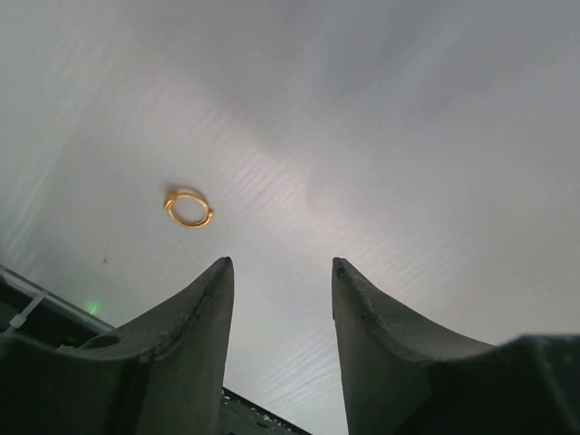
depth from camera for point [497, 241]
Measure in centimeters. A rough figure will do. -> Roughly 20 cm from the viewpoint.
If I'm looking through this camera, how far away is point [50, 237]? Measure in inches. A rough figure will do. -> The depth is 9 in.
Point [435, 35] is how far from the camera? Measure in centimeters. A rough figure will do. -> Close to 15 cm.
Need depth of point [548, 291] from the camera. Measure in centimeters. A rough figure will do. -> Point [548, 291] sits about 22 cm away.
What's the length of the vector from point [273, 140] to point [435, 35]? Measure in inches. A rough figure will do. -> 3 in or so.
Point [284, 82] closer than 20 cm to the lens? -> Yes.
